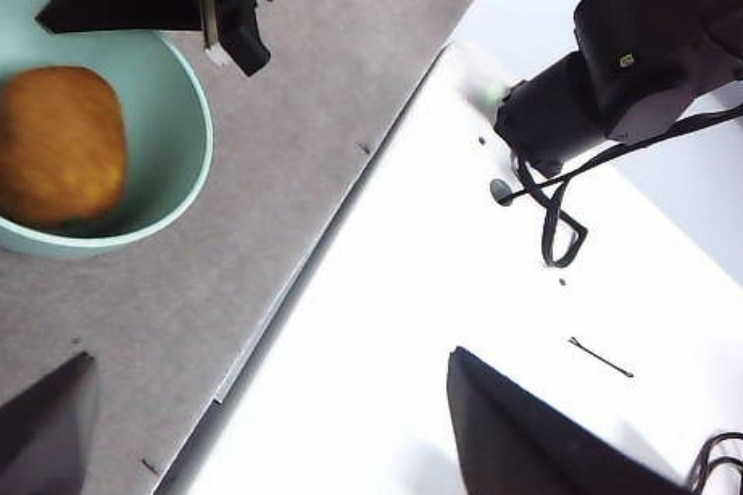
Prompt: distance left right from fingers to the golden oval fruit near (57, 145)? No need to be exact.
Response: 9 centimetres to the left or so.

